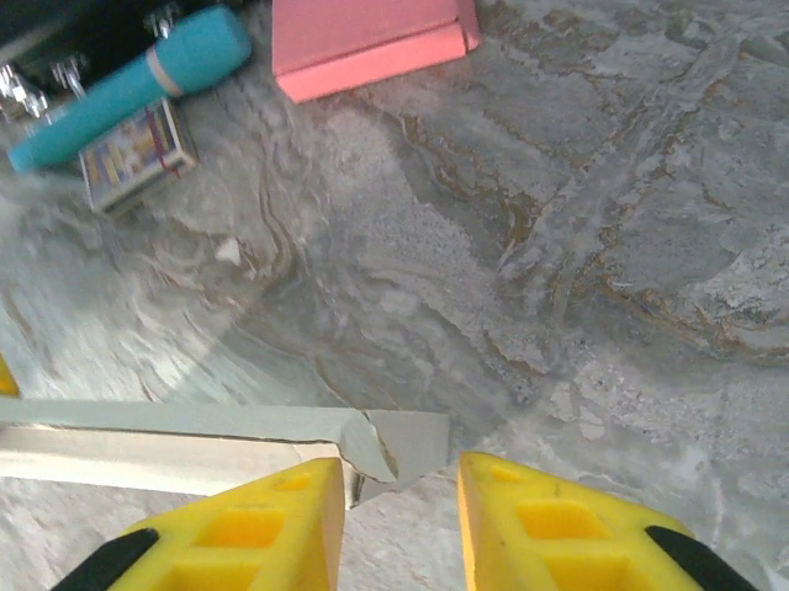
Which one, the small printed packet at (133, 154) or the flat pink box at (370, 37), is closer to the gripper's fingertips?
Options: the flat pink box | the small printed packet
the flat pink box
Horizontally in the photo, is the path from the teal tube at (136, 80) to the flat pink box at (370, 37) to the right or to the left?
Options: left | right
right
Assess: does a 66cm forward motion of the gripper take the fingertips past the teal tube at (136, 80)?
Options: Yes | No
Yes
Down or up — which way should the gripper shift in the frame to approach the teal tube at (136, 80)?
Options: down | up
up
